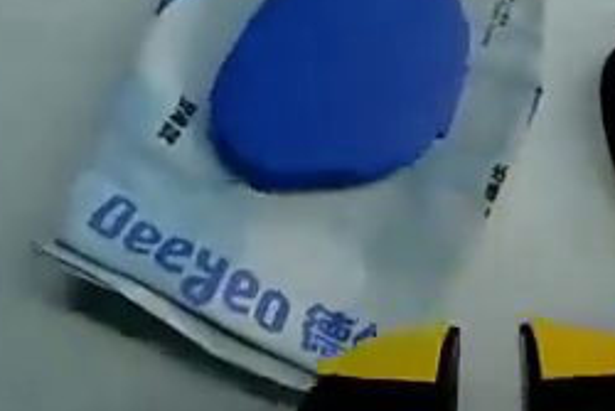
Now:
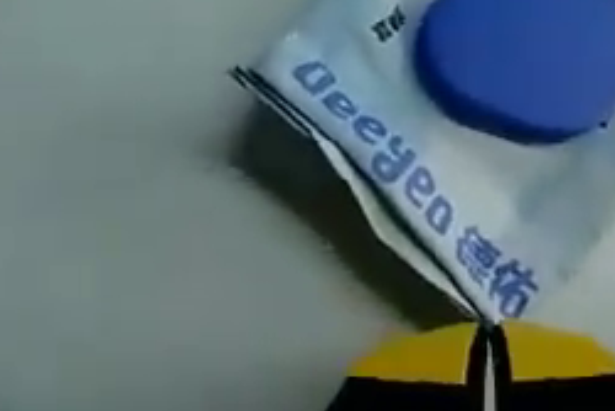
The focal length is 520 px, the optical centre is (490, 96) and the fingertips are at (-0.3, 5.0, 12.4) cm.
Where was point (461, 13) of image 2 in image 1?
[249, 75]
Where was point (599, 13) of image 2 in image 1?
[408, 11]
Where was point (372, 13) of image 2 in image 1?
[154, 120]
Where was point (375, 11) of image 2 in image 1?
[156, 116]
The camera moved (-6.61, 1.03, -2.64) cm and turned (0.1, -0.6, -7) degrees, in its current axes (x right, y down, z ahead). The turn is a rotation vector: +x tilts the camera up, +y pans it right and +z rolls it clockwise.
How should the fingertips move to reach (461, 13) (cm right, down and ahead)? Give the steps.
Match in image 1: (249, 75)
Lens distortion: too large to triangulate
Depth ≈ 17.0 cm
Right of the camera = (x − centre x) × depth / focal length = (461 − 490) × 17.0 / 520 = -0.9 cm
Down from the camera = (y − centre y) × depth / focal length = (13 − 96) × 17.0 / 520 = -2.7 cm
From the fingertips = (right, down, depth) − fingertips = (-0.9, -2.7, 17.0) − (-0.3, 5.0, 12.4) = (-0.6, -7.7, 4.6) cm
Is that point where the fingertips would close? no
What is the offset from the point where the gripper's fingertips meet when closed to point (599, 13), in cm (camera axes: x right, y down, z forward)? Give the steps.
Match in image 1: (408, 11)
Lens distortion: small
Corrected for the turn = (408, 11) rotated by (-0.1, 0.6, 7) degrees = (424, 3)
Shift in x = 424 − 599 = -175 px
Pixels from centre = 424 − 490 = -66 px
Depth = (focal length × move right − pixels from centre × move ahead) / shift = (520 × (-6.61) − (-66) × (-2.64)) / (-175) = (-3437.2 − 174.24) / (-175) = -3611.44 / (-175) = 20.6 cm
Right of the camera = (x − centre x) × depth / focal length = (599 − 490) × 20.6 / 520 = 4.3 cm
Down from the camera = (y − centre y) × depth / focal length = (13 − 96) × 20.6 / 520 = -3.3 cm
From the fingertips = (right, down, depth) − fingertips = (4.3, -3.3, 20.6) − (-0.3, 5.0, 12.4) = (4.6, -8.3, 8.2) cm
Is that point where the fingertips would close? no
